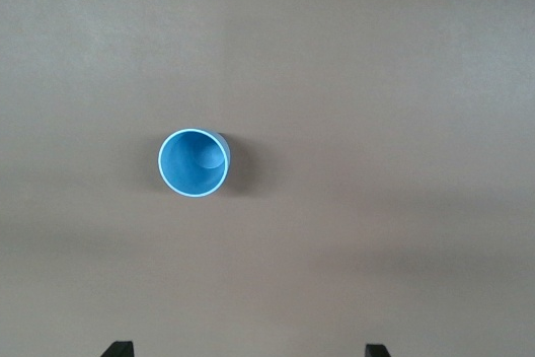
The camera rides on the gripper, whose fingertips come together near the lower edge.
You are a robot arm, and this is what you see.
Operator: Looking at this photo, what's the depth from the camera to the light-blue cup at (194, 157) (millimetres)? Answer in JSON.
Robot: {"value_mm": 536}
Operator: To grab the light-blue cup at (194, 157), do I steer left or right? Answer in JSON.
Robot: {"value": "left"}
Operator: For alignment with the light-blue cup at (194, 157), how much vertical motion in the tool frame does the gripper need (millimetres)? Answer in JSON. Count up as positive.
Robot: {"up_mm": 87}
